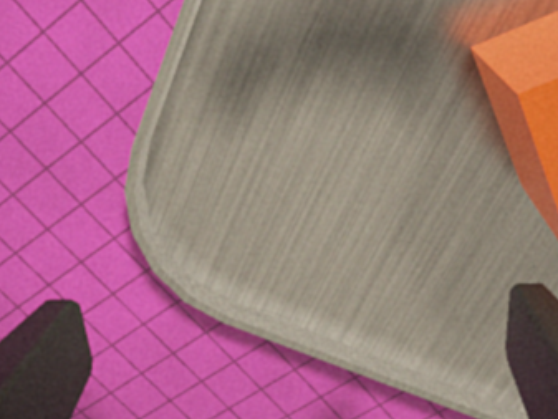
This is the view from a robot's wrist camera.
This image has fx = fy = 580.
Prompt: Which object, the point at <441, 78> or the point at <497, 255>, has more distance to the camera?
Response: The point at <497, 255>

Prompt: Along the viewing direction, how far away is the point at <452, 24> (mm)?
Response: 133 mm

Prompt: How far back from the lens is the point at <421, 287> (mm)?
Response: 168 mm

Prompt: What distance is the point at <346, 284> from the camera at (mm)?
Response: 170 mm

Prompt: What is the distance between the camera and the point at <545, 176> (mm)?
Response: 107 mm

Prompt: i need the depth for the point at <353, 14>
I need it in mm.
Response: 135 mm

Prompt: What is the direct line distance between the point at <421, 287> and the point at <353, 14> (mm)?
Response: 80 mm

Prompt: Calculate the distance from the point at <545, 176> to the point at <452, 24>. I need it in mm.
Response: 47 mm

